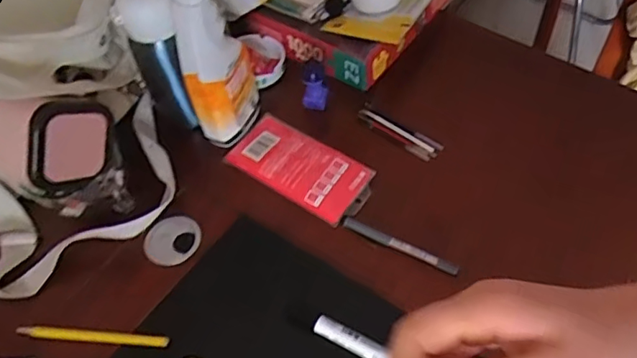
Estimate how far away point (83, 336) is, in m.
0.523
